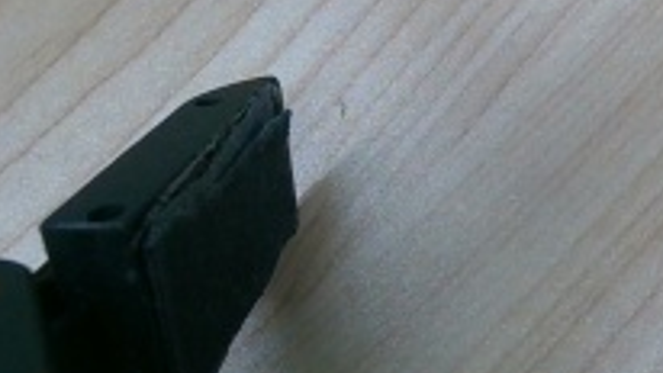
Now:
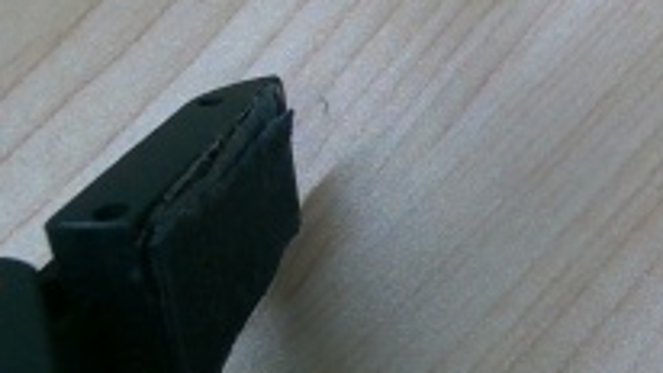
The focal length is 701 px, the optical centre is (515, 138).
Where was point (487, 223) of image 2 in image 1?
[504, 228]
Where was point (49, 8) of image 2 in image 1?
[69, 3]
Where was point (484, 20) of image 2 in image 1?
[503, 24]
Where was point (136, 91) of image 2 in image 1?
[154, 89]
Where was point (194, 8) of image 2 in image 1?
[213, 6]
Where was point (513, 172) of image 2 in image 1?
[531, 177]
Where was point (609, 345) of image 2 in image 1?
[626, 354]
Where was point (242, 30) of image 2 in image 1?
[261, 29]
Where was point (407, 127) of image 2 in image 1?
[424, 129]
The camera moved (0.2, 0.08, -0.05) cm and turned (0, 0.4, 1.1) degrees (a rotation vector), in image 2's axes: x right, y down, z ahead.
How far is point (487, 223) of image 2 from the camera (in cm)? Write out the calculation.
In image 1: (504, 228)
Lens distortion: small
Corrected for the turn = (504, 228) rotated by (0, -0.4, -1.1) degrees = (501, 228)
Parallax in x = 501 - 487 = 14 px
Pixels from centre = 501 - 515 = -14 px
Depth = (focal length × move right - pixels from centre × move ahead) / parallax = (701 × 0.2 - (-14) × (-0.05)) / 14 = (140.2 - 0.7) / 14 = 139.5 / 14 = 10.0 cm
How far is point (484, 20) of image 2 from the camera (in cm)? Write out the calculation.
In image 1: (503, 24)
Lens distortion: small
Corrected for the turn = (503, 24) rotated by (0, -0.4, -1.1) degrees = (496, 24)
Parallax in x = 496 - 484 = 12 px
Pixels from centre = 496 - 515 = -19 px
Depth = (focal length × move right - pixels from centre × move ahead) / parallax = (701 × 0.2 - (-19) × (-0.05)) / 12 = (140.2 - 0.95) / 12 = 139.25 / 12 = 11.6 cm
